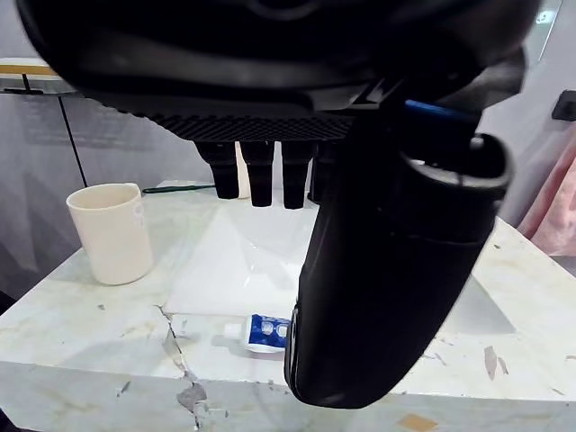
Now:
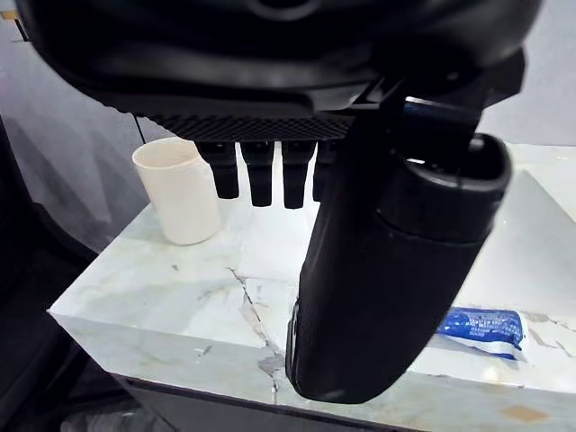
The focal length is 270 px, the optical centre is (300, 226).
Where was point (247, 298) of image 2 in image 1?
[171, 332]
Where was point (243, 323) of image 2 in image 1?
[164, 356]
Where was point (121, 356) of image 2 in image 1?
[34, 403]
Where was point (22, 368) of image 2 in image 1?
out of view
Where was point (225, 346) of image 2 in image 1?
[143, 381]
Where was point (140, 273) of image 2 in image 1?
[63, 313]
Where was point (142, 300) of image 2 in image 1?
[62, 339]
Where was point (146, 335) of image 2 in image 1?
[62, 374]
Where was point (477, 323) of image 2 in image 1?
hidden
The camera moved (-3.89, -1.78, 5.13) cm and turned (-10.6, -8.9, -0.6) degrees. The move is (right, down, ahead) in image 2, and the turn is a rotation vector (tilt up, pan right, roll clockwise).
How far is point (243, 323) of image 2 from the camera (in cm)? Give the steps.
In image 1: (164, 356)
Lens distortion: small
Without the rotation = (164, 356) rotated by (10.6, 8.9, 0.6) degrees = (219, 292)
Disparity in y = 292 - 323 = -31 px
Pixels from centre = 292 - 226 = 66 px
Depth = (focal length * move down - pixels from centre * move ahead) / disparity = (270 * (-1.78) - 66 * 5.13) / (-31) = (-480.6 - 338.58) / (-31) = -819.18 / (-31) = 26.4 cm
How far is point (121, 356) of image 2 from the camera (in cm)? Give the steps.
In image 1: (34, 403)
Lens distortion: too large to triangulate
Estimated depth ≈ 31.1 cm
